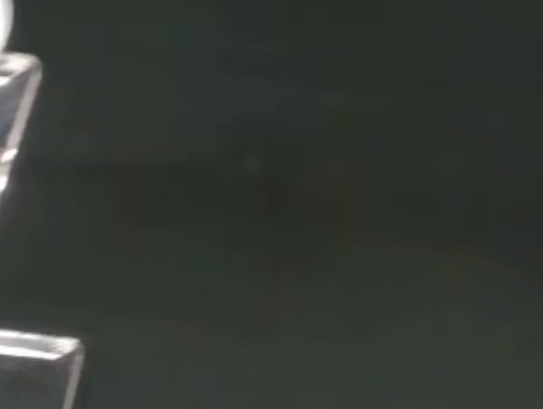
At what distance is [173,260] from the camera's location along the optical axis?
0.507m

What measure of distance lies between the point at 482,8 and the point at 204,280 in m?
0.254

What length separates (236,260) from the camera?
1.673 ft

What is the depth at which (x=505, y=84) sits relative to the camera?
1.975ft

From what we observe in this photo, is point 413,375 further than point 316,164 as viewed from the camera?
No

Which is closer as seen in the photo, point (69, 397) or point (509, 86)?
point (69, 397)

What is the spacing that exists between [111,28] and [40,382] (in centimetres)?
23.0

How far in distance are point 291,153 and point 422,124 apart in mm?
72

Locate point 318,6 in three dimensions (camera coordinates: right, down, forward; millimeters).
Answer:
(27, -113, 634)

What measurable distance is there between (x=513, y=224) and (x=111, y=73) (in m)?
0.221

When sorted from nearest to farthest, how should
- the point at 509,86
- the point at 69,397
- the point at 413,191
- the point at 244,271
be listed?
1. the point at 69,397
2. the point at 244,271
3. the point at 413,191
4. the point at 509,86

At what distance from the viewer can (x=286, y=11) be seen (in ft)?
2.067

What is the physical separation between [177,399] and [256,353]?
4.1 centimetres

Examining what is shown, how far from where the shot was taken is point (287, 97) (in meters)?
0.584

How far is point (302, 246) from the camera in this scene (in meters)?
0.518

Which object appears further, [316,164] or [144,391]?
[316,164]

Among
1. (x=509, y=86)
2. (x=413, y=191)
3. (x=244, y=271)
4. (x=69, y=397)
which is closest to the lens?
(x=69, y=397)

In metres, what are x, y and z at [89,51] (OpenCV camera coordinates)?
(-0.098, -0.082, 0.596)

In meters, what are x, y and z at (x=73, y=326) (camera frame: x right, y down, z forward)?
(-0.086, 0.053, 0.479)

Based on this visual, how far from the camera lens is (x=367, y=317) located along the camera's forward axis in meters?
0.495

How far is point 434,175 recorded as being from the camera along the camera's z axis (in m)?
0.554

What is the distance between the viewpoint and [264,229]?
1.717ft

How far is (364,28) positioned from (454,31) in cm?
5.1
